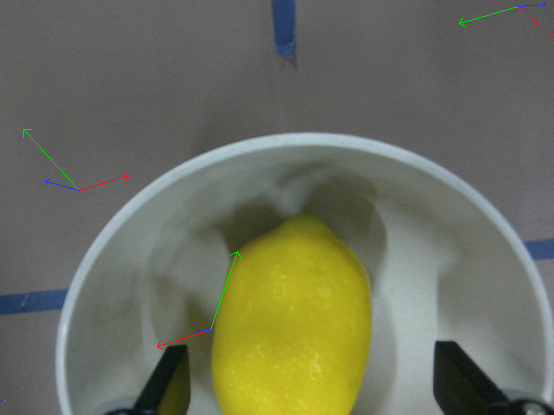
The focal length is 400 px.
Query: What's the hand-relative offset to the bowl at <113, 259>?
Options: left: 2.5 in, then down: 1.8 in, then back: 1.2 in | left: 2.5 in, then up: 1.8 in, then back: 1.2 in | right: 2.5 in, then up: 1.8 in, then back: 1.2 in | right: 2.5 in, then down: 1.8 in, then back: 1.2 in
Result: left: 2.5 in, then up: 1.8 in, then back: 1.2 in
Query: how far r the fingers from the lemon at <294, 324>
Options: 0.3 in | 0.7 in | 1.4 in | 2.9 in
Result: 1.4 in
